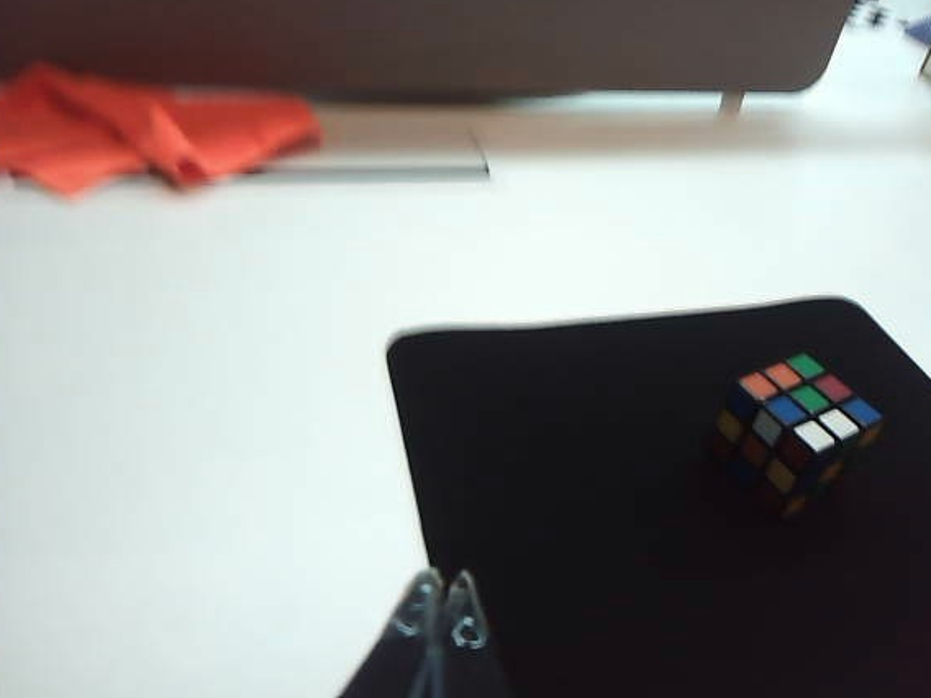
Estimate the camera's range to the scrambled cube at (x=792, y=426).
14.9 inches.

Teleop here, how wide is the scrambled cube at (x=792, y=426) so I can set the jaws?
3.1 inches.

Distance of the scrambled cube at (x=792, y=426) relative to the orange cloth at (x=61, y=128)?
23.2 inches.

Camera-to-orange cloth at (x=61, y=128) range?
23.7 inches.

